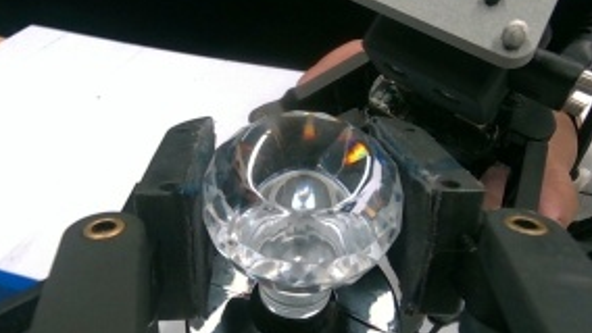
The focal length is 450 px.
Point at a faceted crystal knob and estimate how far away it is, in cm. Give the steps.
Pixel: (303, 196)
Edges: (243, 129), (360, 273)
Apparent size = √((360 - 243)² + (273 - 129)²) = 186 px
Real size ≈ 4.0 cm
Depth = focal length · real size / apparent size = 450 · 4.0 / 186 = 9.7 cm
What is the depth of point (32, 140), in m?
0.372
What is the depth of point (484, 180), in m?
0.156
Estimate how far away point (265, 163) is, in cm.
9.8
